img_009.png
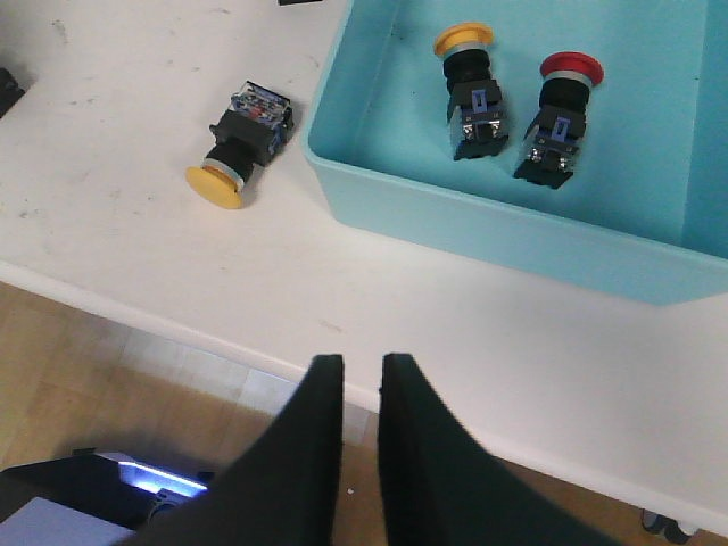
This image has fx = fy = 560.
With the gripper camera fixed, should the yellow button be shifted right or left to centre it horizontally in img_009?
right
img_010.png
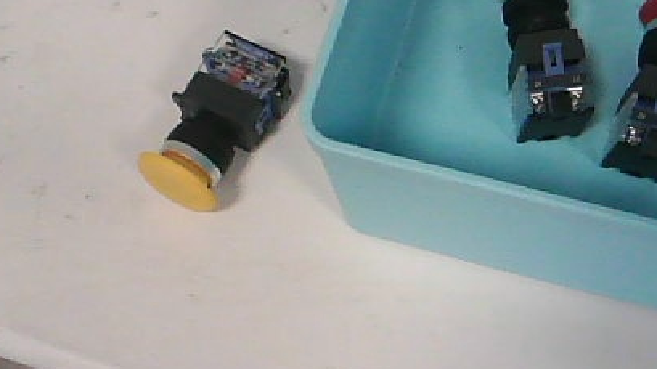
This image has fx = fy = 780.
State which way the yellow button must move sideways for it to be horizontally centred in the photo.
right
